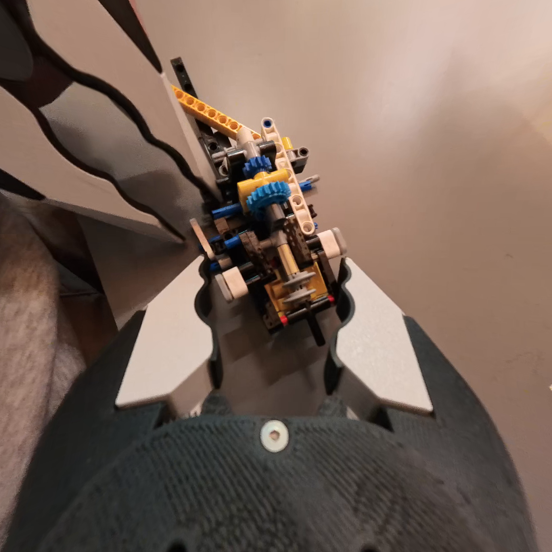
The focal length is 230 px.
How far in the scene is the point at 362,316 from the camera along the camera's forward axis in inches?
3.41

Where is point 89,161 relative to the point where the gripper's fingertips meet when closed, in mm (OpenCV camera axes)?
(-131, -66, 10)

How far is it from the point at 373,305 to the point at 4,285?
171 mm

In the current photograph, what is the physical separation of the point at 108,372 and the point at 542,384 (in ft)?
0.803

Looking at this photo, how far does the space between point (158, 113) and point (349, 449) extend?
0.142 m

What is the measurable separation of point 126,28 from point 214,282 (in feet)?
0.392

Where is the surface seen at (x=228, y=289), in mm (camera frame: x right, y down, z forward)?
(-23, 6, 115)

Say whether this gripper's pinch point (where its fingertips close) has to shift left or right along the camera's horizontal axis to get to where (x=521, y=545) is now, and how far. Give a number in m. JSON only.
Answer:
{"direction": "right", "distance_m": 0.042}

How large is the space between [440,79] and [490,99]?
0.047 metres

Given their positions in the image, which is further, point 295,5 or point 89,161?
point 295,5

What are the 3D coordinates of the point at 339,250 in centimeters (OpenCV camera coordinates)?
(3.4, -1.4, 12.4)

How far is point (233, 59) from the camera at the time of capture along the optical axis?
19.2 cm

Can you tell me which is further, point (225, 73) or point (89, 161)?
point (225, 73)

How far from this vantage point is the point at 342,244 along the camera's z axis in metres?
0.124

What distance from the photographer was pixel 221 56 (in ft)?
0.629

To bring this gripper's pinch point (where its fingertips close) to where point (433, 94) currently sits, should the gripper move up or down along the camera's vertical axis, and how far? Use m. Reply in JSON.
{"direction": "up", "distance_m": 0.143}

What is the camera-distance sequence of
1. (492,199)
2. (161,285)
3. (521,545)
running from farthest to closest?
(492,199) → (161,285) → (521,545)

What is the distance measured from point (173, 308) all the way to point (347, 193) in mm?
147

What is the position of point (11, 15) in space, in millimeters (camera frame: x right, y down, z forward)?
(-91, -89, 79)

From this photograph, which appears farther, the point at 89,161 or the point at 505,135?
the point at 505,135

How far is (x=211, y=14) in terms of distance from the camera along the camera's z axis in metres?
0.200

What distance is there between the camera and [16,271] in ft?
0.379

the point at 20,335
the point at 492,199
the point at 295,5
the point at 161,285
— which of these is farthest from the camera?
the point at 295,5

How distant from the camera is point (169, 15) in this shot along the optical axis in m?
0.196

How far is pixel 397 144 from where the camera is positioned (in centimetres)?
18.7

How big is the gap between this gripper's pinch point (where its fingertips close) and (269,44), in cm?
18.9

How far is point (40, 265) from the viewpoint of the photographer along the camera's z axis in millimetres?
123
